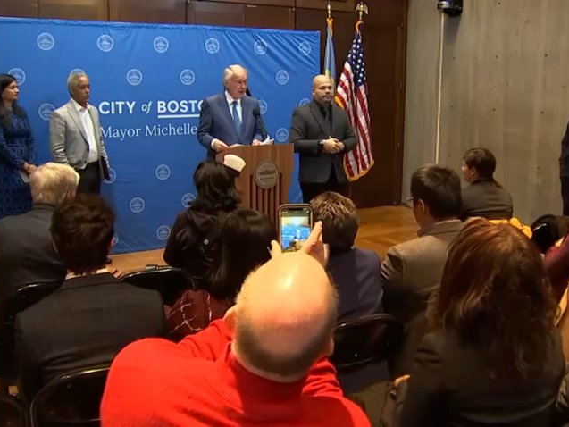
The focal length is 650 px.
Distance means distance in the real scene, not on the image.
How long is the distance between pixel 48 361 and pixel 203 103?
3.48 m

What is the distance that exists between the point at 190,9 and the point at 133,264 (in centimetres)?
265

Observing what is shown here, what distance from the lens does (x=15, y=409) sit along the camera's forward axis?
1669 millimetres

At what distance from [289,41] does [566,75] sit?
282 centimetres

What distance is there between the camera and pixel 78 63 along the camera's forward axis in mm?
5553

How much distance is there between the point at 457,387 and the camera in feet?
4.90

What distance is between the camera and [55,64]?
5.43 meters

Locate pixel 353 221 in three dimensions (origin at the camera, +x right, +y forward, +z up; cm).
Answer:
(26, 251, -3)

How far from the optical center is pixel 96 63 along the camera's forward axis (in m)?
5.67

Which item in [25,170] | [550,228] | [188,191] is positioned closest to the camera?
[550,228]

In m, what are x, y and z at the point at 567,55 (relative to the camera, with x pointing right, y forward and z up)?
(2.84, 6.56, 1.58)

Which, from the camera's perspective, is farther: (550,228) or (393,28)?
(393,28)

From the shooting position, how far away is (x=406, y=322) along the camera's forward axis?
250 centimetres

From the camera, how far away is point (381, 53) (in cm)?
814

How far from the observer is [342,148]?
5.10m

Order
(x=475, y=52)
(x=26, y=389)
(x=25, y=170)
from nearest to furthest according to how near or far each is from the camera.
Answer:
(x=26, y=389) < (x=25, y=170) < (x=475, y=52)

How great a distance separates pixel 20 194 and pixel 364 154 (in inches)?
150

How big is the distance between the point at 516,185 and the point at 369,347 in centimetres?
553

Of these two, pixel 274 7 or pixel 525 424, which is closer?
pixel 525 424

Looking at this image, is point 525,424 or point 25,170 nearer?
point 525,424

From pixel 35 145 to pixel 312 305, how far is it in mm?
4853

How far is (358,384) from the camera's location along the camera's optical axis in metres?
2.27

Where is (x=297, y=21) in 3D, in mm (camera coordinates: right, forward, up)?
(140, 7293, 2137)
